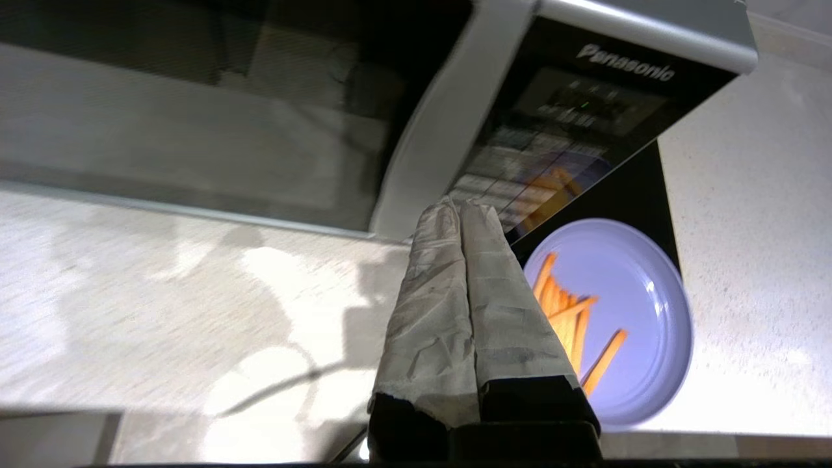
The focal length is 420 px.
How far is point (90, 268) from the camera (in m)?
0.34
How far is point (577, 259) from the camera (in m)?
0.45
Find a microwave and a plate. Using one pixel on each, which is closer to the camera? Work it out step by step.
Microwave: at (460, 119), depth ~ 21.7 cm
Plate: at (613, 265), depth ~ 46.4 cm
Comparison: 21.7 < 46.4
Closer to the camera: microwave
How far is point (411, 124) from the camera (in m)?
0.22
